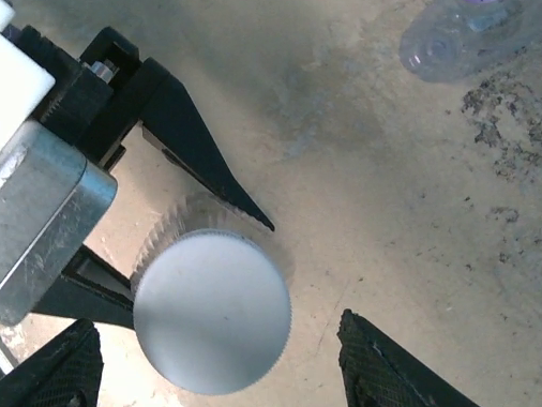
**Question:** How should I move — left/right, up/down — so the gripper aims at the white ribbed bottle cap near (x=210, y=313), in cm?
**Answer:** left by 0.2 cm, up by 0.7 cm

**Question:** What is the forward (approach-axis) distance from the jaw tips to the pink-purple label near (x=475, y=0), in cm?
**Answer:** 16.7 cm

**Question:** State the lateral offset of the pink-purple label near (x=475, y=0) with respect to the gripper tips. I need it in cm.
**Answer:** right by 13.0 cm

